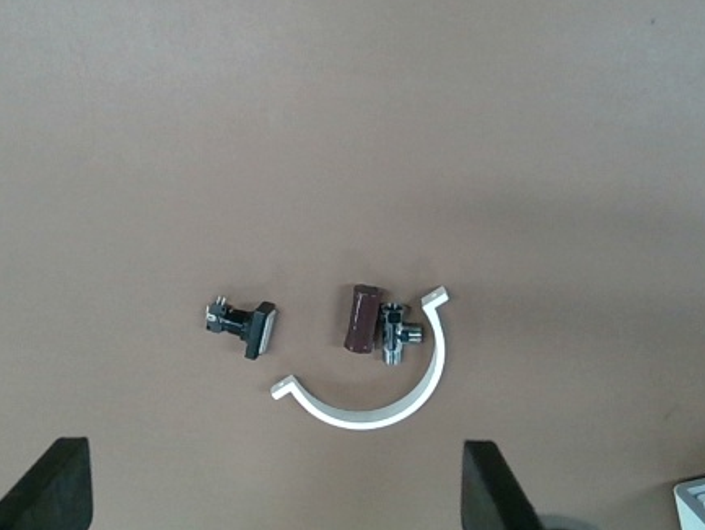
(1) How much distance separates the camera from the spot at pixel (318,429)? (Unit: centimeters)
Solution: Roughly 66.0 cm
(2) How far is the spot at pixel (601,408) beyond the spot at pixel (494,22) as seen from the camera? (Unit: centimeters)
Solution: Roughly 9.8 cm
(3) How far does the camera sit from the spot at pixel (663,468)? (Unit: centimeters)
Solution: Roughly 68.3 cm
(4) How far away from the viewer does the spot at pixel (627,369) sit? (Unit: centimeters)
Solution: Roughly 65.4 cm
